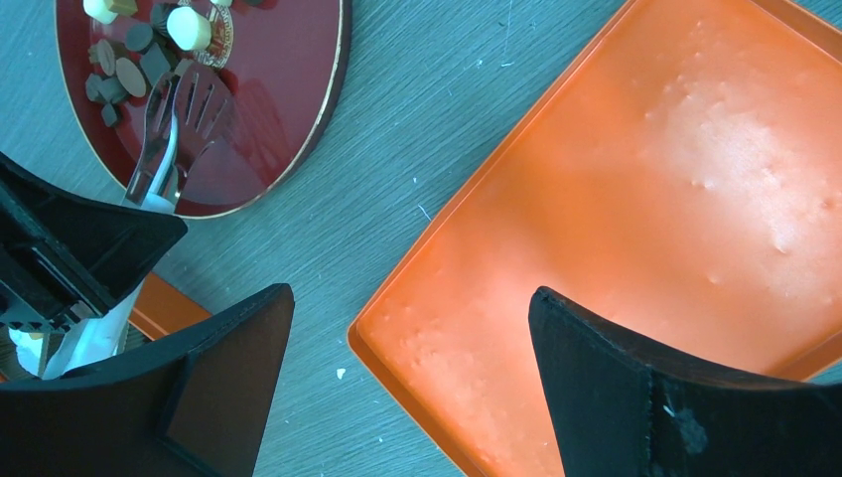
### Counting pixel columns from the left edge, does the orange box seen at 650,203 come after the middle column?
Yes.

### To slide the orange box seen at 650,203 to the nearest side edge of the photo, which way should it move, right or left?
Right.

